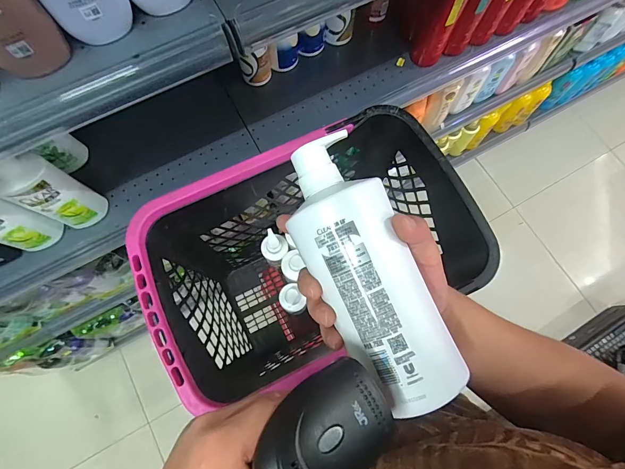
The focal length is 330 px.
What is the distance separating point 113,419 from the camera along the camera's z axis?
1313 millimetres

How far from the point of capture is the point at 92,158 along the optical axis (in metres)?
0.719

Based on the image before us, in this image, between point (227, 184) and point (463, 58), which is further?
point (463, 58)

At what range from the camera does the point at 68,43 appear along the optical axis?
0.370m

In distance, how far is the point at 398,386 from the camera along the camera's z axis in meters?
0.250

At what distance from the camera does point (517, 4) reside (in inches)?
28.81

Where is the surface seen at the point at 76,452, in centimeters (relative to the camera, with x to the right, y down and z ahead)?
(-91.0, 84.0, 128.4)

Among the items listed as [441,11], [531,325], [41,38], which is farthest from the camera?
[531,325]

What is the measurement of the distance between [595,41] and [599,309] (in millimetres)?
1049

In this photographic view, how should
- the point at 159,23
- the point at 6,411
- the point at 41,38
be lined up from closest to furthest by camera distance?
1. the point at 41,38
2. the point at 159,23
3. the point at 6,411

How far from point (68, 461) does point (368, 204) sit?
1665 mm

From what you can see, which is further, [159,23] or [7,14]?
[159,23]

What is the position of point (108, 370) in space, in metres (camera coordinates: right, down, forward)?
(-0.821, 0.546, 1.336)

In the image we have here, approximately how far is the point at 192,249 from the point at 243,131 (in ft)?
0.925

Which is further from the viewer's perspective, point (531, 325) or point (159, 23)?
point (531, 325)

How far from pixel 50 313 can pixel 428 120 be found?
4.052ft

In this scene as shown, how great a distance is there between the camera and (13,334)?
89.9cm

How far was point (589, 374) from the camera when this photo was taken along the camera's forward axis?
1.009ft

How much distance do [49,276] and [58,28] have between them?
0.591m

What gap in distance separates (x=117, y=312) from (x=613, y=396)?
113.4 cm

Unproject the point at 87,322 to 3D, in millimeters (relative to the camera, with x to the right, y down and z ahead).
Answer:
(-683, 268, 1011)

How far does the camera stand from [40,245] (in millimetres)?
645

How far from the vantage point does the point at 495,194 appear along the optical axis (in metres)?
1.585
